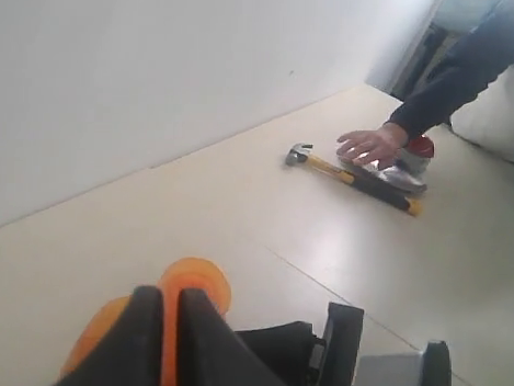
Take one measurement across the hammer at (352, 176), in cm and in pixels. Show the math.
Physical size ~ 26.6 cm
Edges: (289, 151), (420, 203)
Apparent size = sqrt((420 - 289)**2 + (203 - 151)**2) = 141 px
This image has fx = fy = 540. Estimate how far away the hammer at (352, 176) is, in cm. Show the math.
Depth = focal length * physical size / apparent size = 540 * 26.6 / 141 = 101.9 cm
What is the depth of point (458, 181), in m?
1.24
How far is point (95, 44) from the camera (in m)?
0.57
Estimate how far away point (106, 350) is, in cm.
8.6
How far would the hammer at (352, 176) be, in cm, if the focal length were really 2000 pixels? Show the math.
Depth = focal length * physical size / apparent size = 2000 * 26.6 / 141 = 377.3 cm
